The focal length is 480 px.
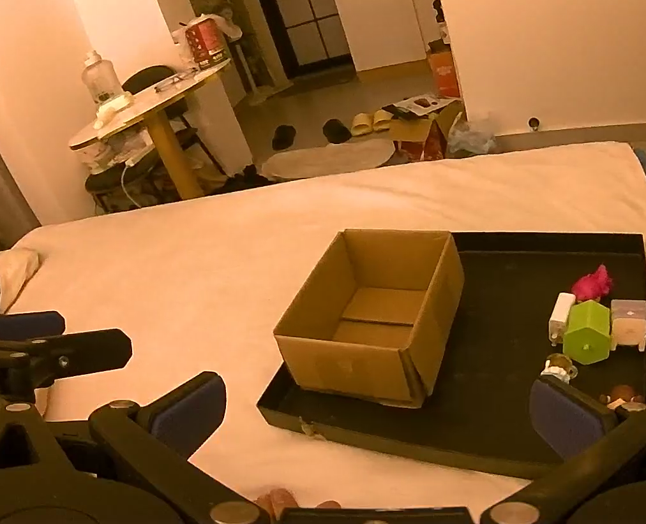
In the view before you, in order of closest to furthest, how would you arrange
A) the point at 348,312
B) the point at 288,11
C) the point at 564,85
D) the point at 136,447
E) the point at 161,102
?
the point at 136,447 < the point at 348,312 < the point at 161,102 < the point at 564,85 < the point at 288,11

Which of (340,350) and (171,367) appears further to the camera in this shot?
(171,367)

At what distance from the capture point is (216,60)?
4.417ft

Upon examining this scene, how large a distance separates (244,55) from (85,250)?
8.749ft

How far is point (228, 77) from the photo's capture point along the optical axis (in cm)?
328.8

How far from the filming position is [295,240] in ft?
2.83

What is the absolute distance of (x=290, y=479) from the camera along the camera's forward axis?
1.576 ft

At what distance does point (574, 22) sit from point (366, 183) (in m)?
1.15

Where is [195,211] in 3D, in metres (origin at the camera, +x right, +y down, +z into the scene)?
(-0.311, -0.120, 1.126)

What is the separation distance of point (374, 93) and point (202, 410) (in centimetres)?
283.7

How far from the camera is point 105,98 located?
143.7 centimetres

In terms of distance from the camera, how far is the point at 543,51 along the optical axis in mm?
1501

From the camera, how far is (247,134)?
2.88 meters

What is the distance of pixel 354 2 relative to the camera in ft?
8.73

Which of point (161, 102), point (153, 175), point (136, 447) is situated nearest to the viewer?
point (136, 447)

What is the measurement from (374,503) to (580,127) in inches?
67.93

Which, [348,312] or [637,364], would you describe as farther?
[348,312]

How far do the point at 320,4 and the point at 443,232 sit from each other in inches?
127.33

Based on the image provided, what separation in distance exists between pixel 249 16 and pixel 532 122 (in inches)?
99.53

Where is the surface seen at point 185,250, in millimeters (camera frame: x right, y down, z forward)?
(-293, -25, 987)

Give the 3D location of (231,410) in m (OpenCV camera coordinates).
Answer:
(-0.122, 0.192, 0.592)

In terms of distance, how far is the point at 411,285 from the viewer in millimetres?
637

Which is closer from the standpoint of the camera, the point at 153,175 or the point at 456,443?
the point at 456,443
